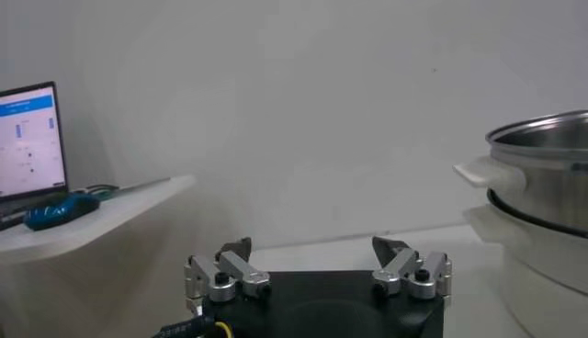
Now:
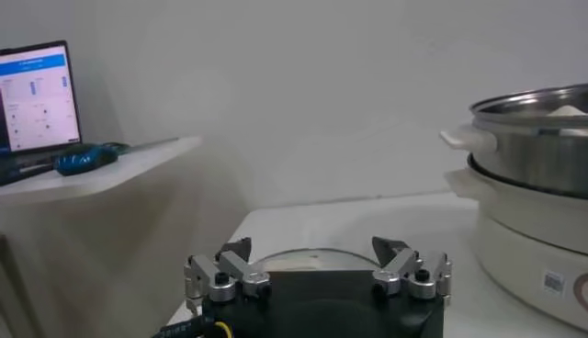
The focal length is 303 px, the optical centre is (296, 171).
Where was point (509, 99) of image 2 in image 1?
[529, 125]
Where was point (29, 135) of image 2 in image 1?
[13, 180]
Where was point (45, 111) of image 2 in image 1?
[30, 154]
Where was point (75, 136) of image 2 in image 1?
[61, 179]
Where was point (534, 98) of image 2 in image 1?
[557, 123]
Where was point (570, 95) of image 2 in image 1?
out of view
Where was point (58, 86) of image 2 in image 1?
[44, 128]
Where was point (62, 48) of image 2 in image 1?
[50, 89]
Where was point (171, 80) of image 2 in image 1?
[163, 117]
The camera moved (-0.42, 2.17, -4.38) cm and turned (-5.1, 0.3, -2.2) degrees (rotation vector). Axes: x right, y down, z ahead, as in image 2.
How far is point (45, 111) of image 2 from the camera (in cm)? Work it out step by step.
In image 1: (30, 154)
Lens distortion: small
Corrected for the turn = (30, 154) rotated by (5.1, -0.3, 2.2) degrees = (26, 116)
Parallax in x = 26 − 45 = -19 px
Pixels from centre = 26 − 296 = -270 px
Depth = (focal length × move right − pixels from centre × move ahead) ÷ parallax = (303 × (-0.42) − (-270) × (-4.38)) ÷ (-19) = (-127.26 − 1182.6) ÷ (-19) = -1309.86 ÷ (-19) = 68.9 cm
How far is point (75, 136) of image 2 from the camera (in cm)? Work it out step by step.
In image 1: (61, 179)
Lens distortion: small
Corrected for the turn = (61, 179) rotated by (5.1, -0.3, 2.2) degrees = (58, 143)
Parallax in x = 58 − 75 = -17 px
Pixels from centre = 58 − 296 = -238 px
Depth = (focal length × move right − pixels from centre × move ahead) ÷ parallax = (303 × (-0.42) − (-238) × (-4.38)) ÷ (-17) = (-127.26 − 1042.44) ÷ (-17) = -1169.7 ÷ (-17) = 68.8 cm
